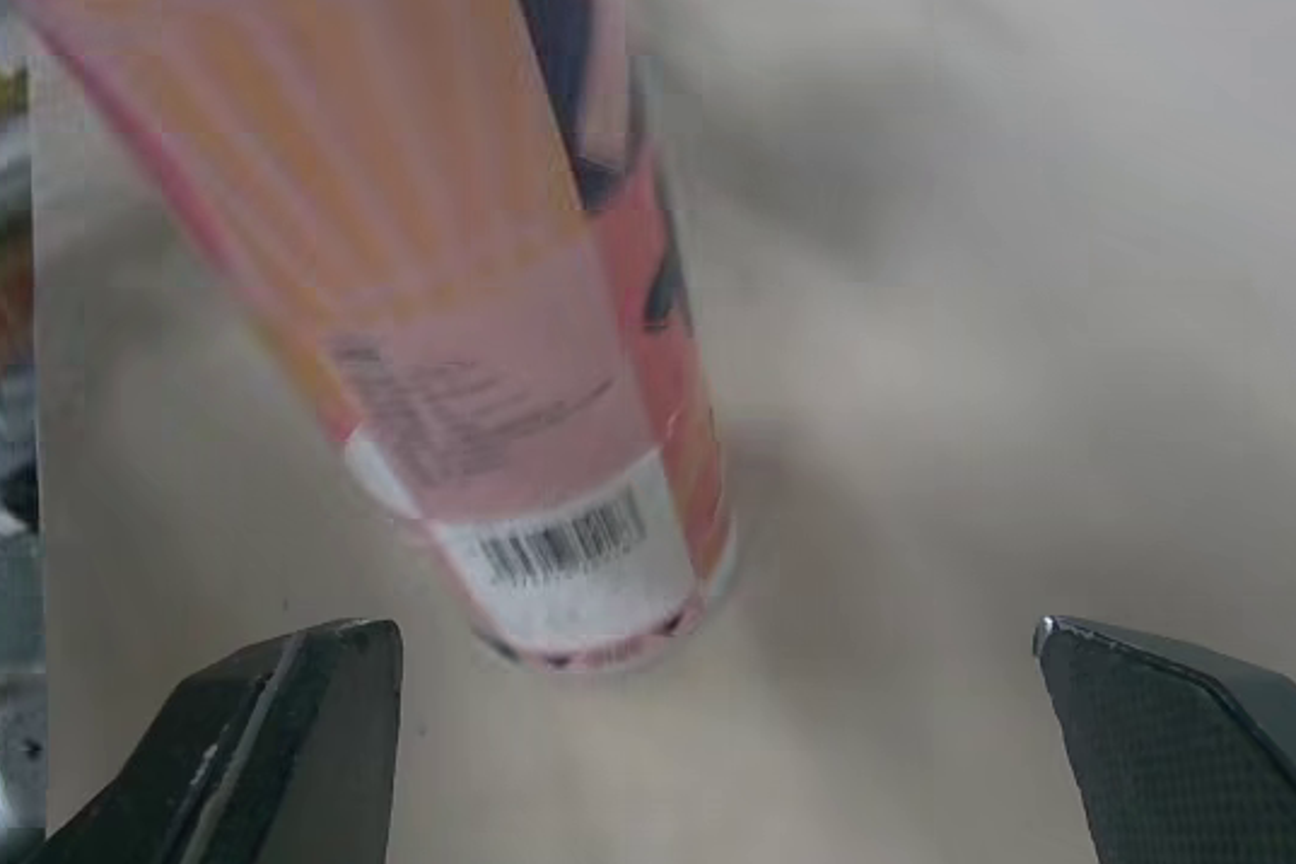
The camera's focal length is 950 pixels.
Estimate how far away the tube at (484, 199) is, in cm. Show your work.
Physical size ≈ 5.3 cm
Edges: (278, 353), (631, 91)
Size in the image = √((631 - 278)² + (353 - 91)²) = 440 px
Distance = focal length × physical size / size in the image = 950 × 5.3 / 440 = 11.4 cm
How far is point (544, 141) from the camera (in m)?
0.100
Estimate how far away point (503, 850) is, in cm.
16.1
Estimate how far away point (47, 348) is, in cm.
28.7
